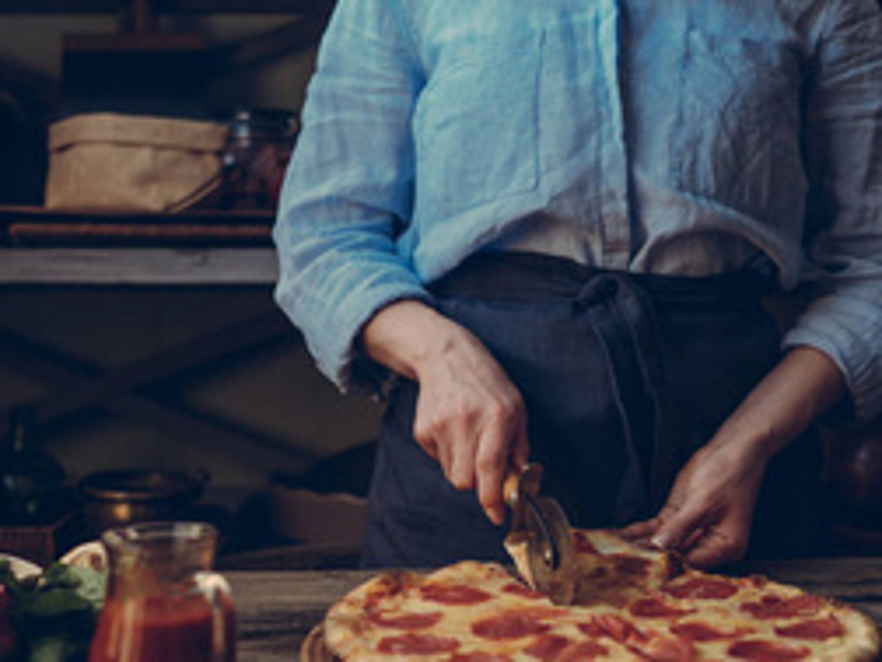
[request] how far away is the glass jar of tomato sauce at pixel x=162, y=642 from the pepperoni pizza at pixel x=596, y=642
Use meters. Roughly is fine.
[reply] 0.3 meters
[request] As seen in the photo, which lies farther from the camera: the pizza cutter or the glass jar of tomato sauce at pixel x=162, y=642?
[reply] the pizza cutter
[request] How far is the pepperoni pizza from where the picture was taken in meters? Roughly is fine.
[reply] 1.3 meters
